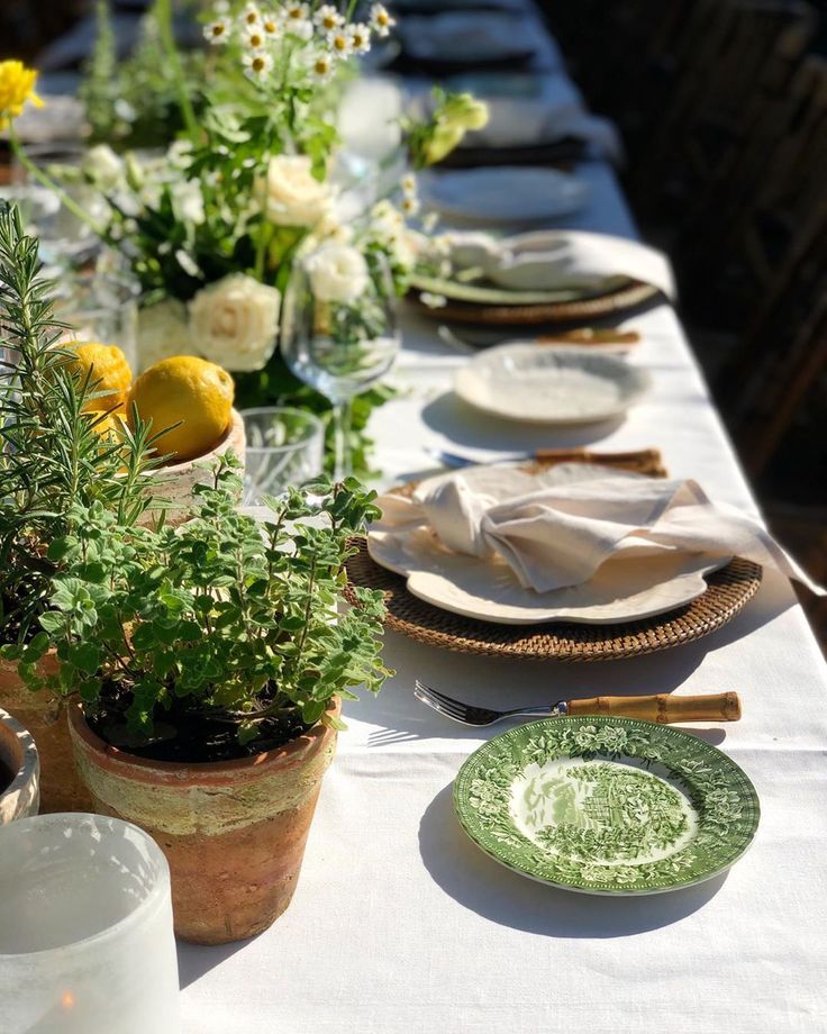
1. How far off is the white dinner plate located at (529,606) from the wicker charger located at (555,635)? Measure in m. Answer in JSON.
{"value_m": 0.04}
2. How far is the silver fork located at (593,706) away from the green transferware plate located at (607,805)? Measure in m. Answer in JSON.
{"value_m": 0.10}
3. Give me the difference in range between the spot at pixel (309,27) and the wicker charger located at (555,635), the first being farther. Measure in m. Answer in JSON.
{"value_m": 0.24}
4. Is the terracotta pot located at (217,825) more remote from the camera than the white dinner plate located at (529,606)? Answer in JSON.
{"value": false}
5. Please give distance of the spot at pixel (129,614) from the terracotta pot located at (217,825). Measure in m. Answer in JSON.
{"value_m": 0.13}
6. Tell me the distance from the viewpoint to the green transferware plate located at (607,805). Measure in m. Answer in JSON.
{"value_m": 1.21}
